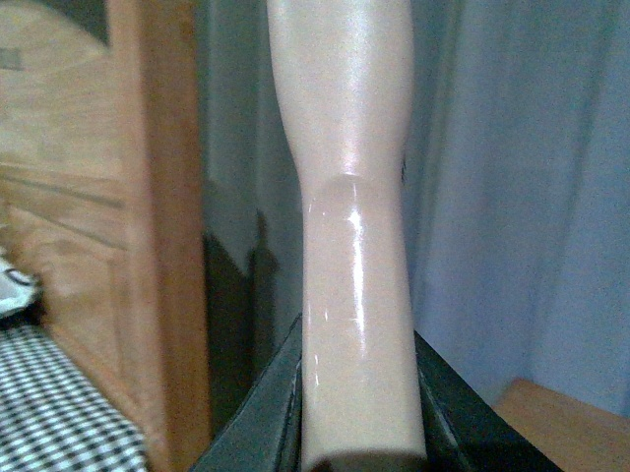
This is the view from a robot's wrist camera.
Where in the image do you see the beige brush handle, and how far from the camera (in metres)?
Answer:
349,196, 0.08 metres
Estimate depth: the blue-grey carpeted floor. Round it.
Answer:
not in the image
